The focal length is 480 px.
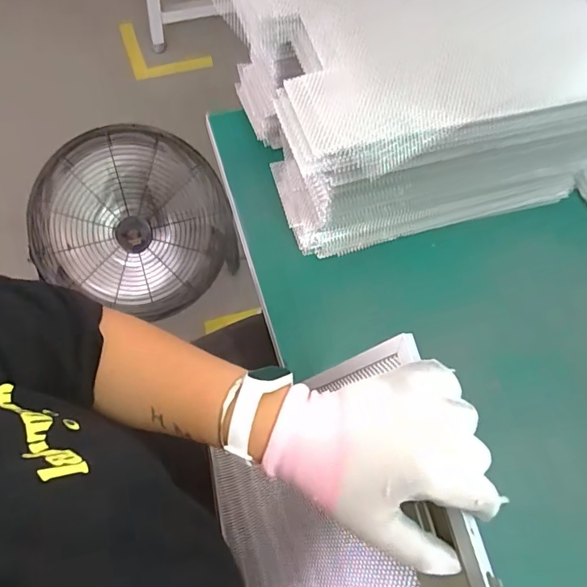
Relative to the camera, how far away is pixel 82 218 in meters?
0.962

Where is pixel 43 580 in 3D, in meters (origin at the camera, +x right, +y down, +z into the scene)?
(-0.117, 0.135, 0.206)

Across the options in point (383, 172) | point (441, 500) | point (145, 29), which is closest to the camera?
point (441, 500)

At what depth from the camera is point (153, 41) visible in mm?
1594

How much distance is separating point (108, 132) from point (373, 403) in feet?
2.954

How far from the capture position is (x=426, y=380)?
1.065 feet

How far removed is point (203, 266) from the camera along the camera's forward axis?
1.095 m

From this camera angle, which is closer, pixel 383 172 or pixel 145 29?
pixel 383 172

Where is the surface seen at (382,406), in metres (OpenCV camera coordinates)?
(0.055, 0.073, 0.321)

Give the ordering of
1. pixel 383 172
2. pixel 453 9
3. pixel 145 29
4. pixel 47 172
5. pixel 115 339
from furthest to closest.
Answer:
pixel 145 29
pixel 47 172
pixel 453 9
pixel 383 172
pixel 115 339

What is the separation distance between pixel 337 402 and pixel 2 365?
0.218 m

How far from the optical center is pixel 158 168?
1.002 metres

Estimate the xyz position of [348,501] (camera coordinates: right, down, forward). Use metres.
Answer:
(0.032, 0.129, 0.302)

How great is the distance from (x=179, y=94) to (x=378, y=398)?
5.485ft

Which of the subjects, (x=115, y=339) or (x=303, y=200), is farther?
(x=303, y=200)

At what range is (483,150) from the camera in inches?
19.17

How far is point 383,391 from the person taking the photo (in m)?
0.328

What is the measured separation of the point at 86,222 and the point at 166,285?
23.3cm

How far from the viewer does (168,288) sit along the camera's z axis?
109.5 cm

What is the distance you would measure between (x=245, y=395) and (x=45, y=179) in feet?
2.784

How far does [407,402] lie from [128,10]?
1690 millimetres

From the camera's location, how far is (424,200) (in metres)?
0.537
